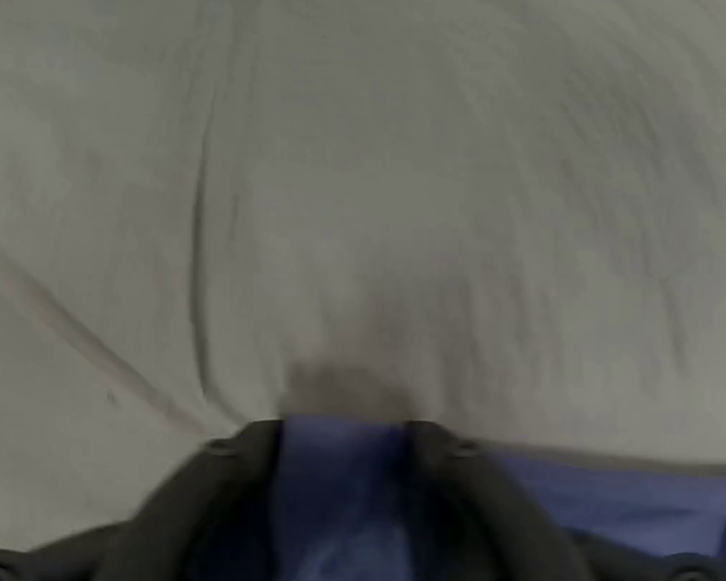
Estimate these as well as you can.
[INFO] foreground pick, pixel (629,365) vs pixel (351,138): pixel (629,365)
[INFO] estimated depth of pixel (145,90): 154 mm
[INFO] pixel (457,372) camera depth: 113 mm
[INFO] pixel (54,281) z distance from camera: 129 mm
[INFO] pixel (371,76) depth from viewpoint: 145 mm
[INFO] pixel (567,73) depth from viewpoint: 141 mm
